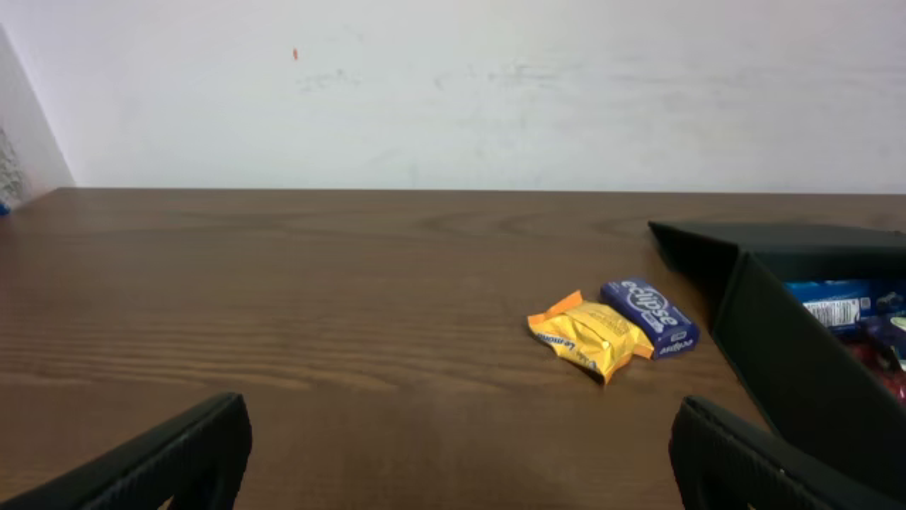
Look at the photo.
**What is the distance that the fingertips are from the blue wrapper at [633, 298]?**
about 30.8 centimeters

**How far away along the pointing direction is the yellow packet from the gripper fingertips?**
about 20.3 centimeters

**Lateral offset, tool tip to the yellow packet?**
right: 9.4 centimeters

